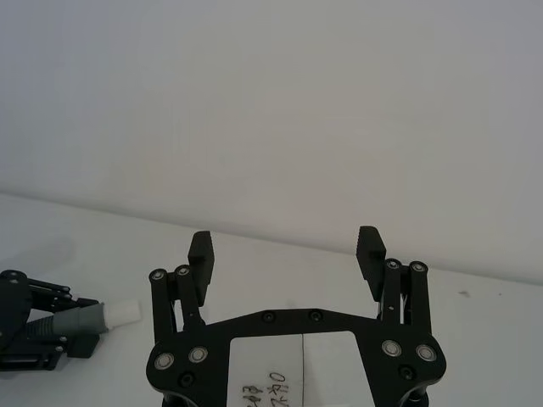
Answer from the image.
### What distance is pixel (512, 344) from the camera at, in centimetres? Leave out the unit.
32.1

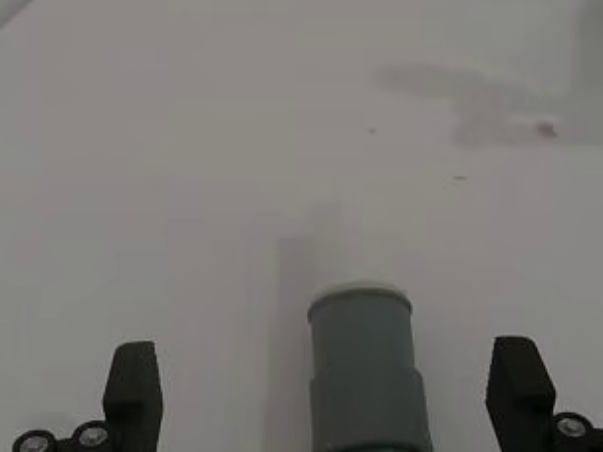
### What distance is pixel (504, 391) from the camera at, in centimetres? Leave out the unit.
15.6

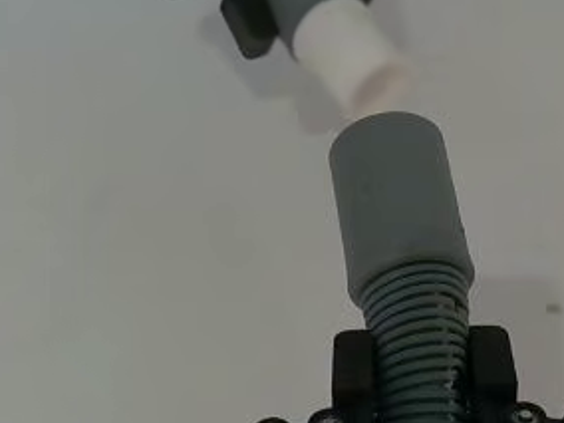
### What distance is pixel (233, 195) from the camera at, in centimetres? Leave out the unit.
34.6

